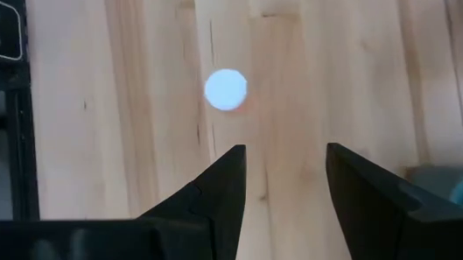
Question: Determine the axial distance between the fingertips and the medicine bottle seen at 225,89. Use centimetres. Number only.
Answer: 7.6

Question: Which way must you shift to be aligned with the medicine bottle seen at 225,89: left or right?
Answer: left

